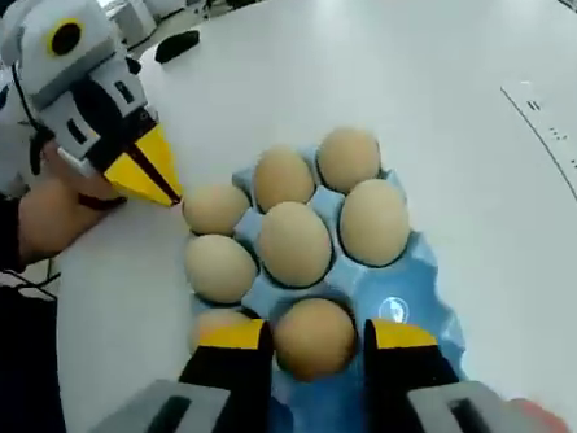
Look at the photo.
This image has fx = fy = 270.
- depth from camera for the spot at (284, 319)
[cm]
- It's roughly 12.8 centimetres from the lens.
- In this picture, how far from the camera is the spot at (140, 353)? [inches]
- About 7.4 inches from the camera.
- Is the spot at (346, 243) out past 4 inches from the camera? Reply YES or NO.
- YES.
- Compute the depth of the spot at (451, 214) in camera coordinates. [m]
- I'd estimate 0.172 metres.
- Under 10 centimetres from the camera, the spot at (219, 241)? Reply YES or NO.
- NO.
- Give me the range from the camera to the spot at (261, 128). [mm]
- 262 millimetres from the camera.
